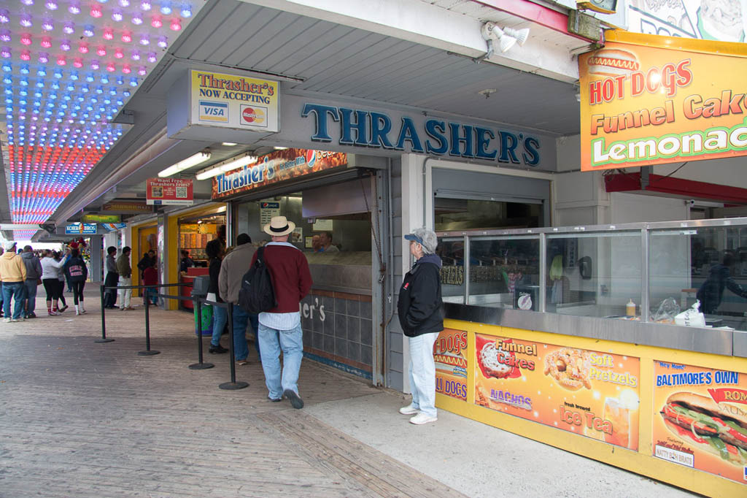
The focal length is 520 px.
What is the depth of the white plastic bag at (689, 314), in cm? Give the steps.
Edges: (674, 318), (705, 318)
True size ≈ 20.0 cm
Size in pixels = 705 - 674 = 31 px
Distance = focal length · true size / size in pixels = 520 · 20.0 / 31 = 335.5 cm
